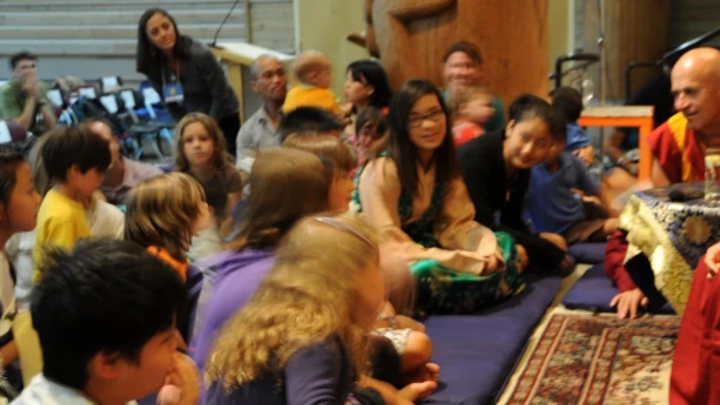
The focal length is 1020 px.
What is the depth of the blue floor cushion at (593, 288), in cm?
421.5
